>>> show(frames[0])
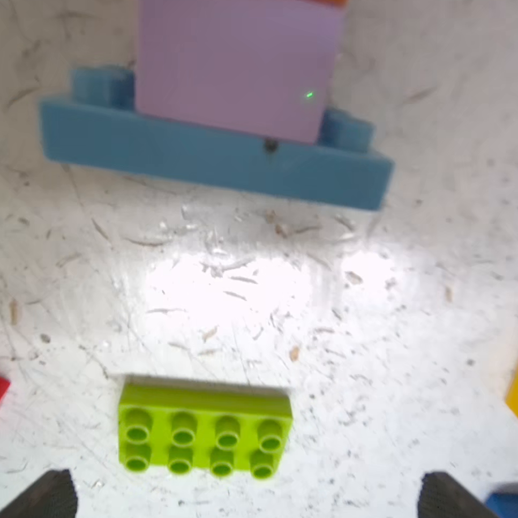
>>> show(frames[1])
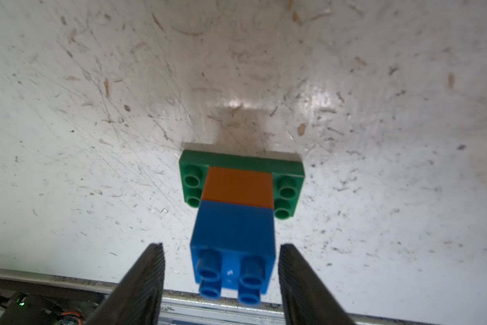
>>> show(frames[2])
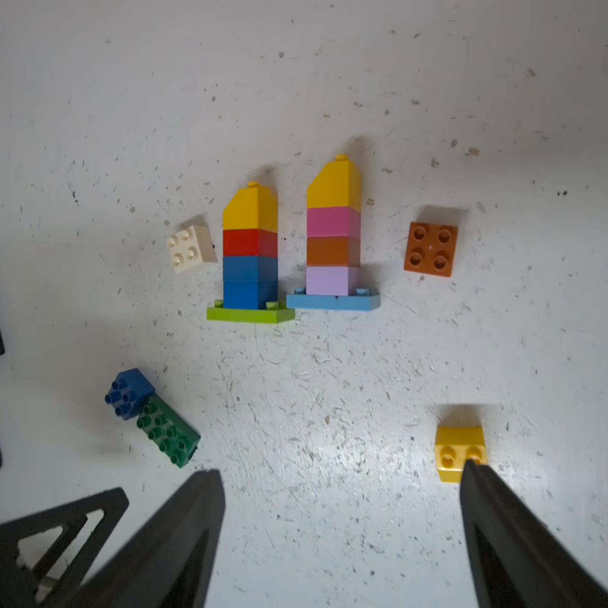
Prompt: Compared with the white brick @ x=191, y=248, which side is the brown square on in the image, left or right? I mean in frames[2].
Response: right

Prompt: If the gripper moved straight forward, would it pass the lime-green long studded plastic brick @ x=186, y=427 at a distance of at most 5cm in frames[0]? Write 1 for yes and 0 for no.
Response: 1

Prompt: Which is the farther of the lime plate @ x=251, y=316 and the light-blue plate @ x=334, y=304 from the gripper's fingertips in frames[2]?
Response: lime plate

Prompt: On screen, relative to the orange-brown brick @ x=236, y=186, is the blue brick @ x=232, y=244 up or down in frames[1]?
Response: down

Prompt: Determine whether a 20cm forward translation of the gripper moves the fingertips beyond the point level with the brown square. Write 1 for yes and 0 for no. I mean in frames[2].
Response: 1

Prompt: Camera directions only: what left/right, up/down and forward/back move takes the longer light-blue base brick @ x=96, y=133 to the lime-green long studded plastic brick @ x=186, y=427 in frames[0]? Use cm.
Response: right by 0.5, down by 7.1 and forward by 6.3

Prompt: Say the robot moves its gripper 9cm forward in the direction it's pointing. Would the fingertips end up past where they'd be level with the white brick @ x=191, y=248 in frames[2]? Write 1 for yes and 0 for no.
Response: 0

